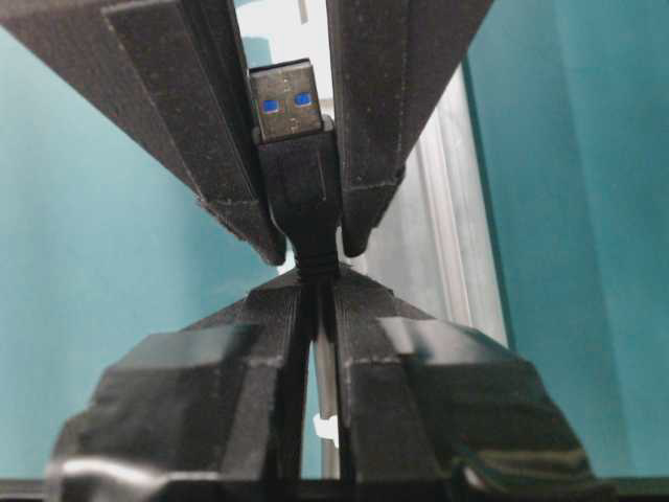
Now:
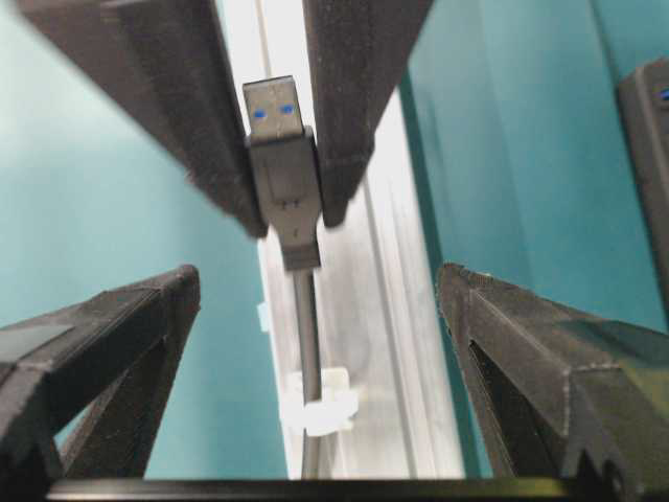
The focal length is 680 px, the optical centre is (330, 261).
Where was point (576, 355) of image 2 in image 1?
on the gripper
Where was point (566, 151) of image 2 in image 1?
out of view
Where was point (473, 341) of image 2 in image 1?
on the gripper
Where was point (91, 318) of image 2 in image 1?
on the gripper
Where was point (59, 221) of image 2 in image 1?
out of view
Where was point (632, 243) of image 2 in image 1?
out of view
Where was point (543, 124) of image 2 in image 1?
out of view
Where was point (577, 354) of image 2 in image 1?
on the gripper
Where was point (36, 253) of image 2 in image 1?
out of view
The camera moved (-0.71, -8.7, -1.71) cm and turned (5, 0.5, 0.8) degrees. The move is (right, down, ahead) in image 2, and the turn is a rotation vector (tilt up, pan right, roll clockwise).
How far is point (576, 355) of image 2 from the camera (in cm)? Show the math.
In image 1: it moves with the camera, so can't triangulate
Depth: about 8.9 cm
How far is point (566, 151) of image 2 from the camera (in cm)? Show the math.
In image 1: out of view, so can't triangulate
Depth: about 27.6 cm
